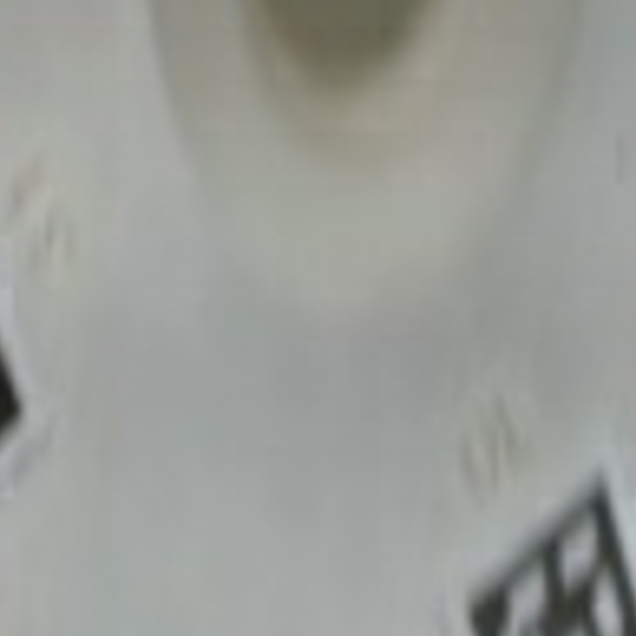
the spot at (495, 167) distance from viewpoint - 5.3 in
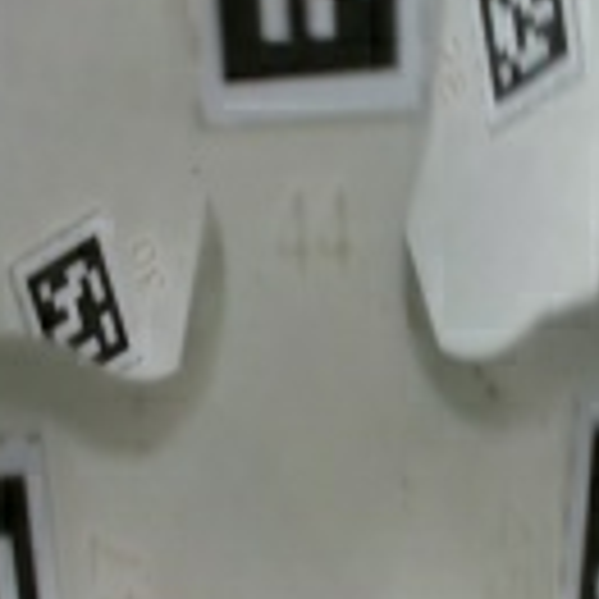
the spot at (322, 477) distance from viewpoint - 3.6 in
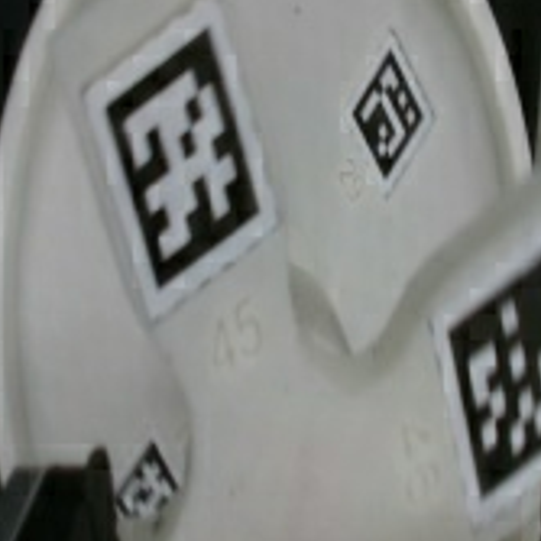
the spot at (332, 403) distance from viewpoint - 3.7 in
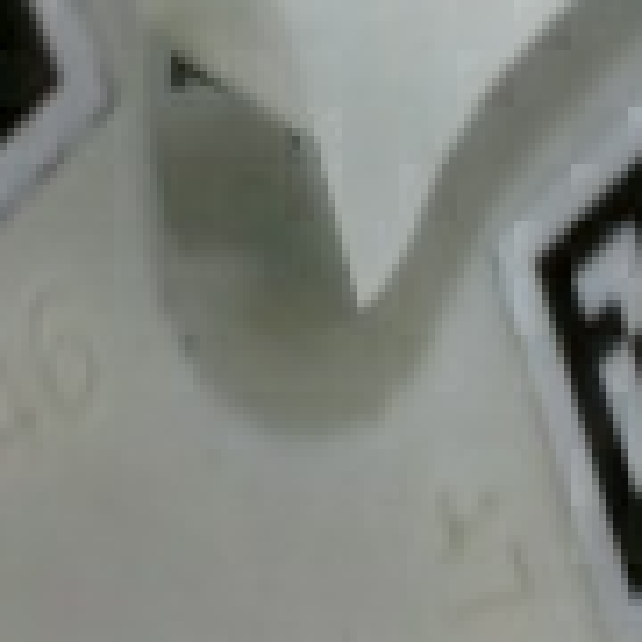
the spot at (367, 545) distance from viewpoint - 3.5 in
